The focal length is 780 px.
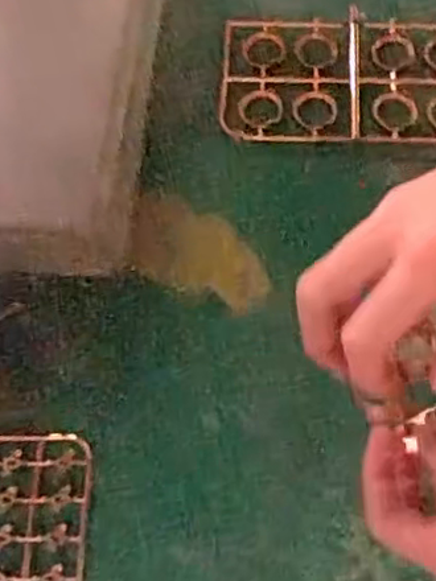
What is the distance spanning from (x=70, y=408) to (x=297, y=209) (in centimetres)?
16.8

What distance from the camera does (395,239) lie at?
300 mm

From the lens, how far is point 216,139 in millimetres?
473

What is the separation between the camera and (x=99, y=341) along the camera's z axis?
0.439 metres

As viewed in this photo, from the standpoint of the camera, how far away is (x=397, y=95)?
18.64 inches

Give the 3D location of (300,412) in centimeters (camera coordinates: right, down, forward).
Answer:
(4.4, 6.3, 41.7)

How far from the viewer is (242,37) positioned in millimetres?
496

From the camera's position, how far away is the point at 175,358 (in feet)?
1.409

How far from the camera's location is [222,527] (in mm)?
407

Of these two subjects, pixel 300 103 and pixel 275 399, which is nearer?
pixel 275 399

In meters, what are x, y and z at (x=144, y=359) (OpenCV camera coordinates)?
(-0.038, 0.036, 0.432)

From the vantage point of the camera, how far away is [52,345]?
44.3 cm

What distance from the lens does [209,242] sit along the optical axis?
0.453 m

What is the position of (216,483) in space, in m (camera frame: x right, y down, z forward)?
(0.000, 0.097, 0.411)

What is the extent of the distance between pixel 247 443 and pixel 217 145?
176 millimetres

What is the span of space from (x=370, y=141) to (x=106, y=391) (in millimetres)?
212

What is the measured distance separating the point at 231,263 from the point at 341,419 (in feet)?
0.349

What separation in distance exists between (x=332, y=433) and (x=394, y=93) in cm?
21.3

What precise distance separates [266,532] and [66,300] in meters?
0.164
